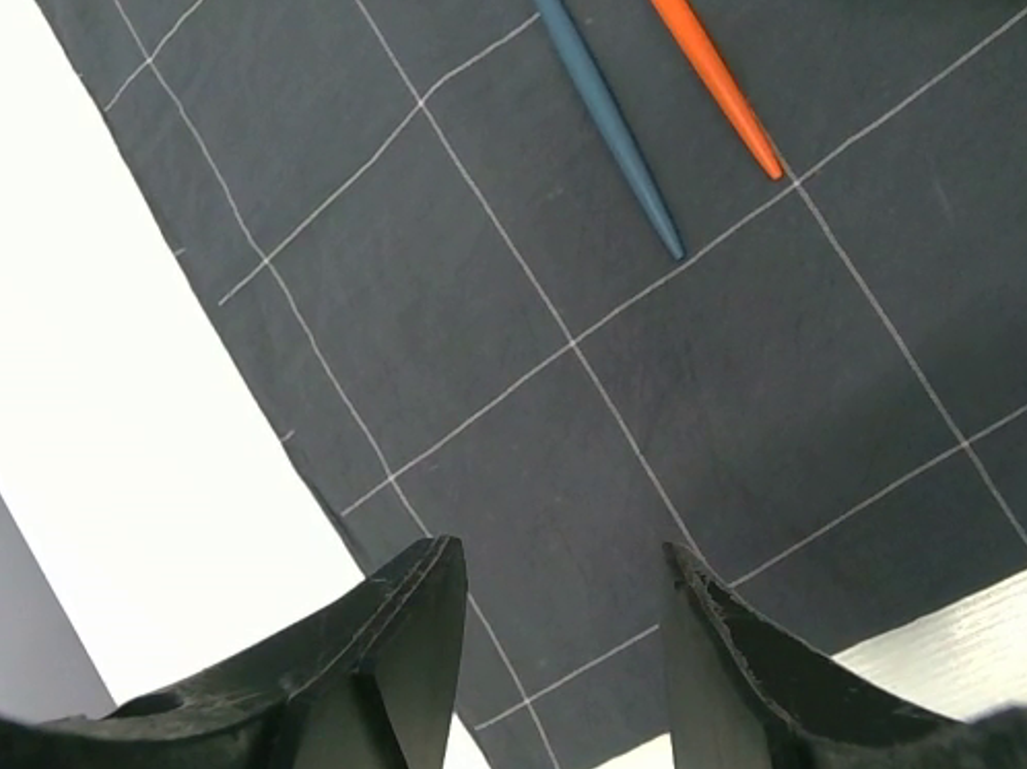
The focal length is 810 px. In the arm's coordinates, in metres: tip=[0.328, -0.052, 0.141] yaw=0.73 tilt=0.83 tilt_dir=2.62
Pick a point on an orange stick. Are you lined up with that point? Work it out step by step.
Orange stick: pixel (677, 13)
Going straight down, the gripper lands at: (697, 475)
Offset right in the picture ≈ -0.008 m
Offset up in the picture ≈ 0.144 m
Picture right, in the arm's axes = (cos(yaw), sin(yaw)) = (cos(0.73), sin(0.73)) = (0.745, 0.667)
Picture up, in the arm's axes = (-sin(yaw), cos(yaw)) = (-0.667, 0.745)
Move = offset right · picture right + offset up · picture up = -0.008 · (0.745, 0.667) + 0.144 · (-0.667, 0.745) = (-0.102, 0.102) m
Goal = tip + move = (0.328, -0.052) + (-0.102, 0.102) = (0.226, 0.050) m
Distance to move = √((-0.102)² + 0.102²) = 0.144 m
Lined up (within 0.02 m)? 0.144 ≥ 0.02, so no
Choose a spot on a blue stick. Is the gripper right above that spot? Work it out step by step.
Blue stick: pixel (576, 56)
Going straight down, the gripper lands at: (697, 475)
Offset right in the picture ≈ -0.041 m
Offset up in the picture ≈ 0.134 m
Picture right, in the arm's axes = (cos(yaw), sin(yaw)) = (cos(0.73), sin(0.73)) = (0.745, 0.667)
Picture up, in the arm's axes = (-sin(yaw), cos(yaw)) = (-0.667, 0.745)
Move = offset right · picture right + offset up · picture up = -0.041 · (0.745, 0.667) + 0.134 · (-0.667, 0.745) = (-0.120, 0.072) m
Goal = tip + move = (0.328, -0.052) + (-0.120, 0.072) = (0.208, 0.020) m
Distance to move = √((-0.120)² + 0.072²) = 0.140 m
Lined up (within 0.02 m)? 0.140 ≥ 0.02, so no
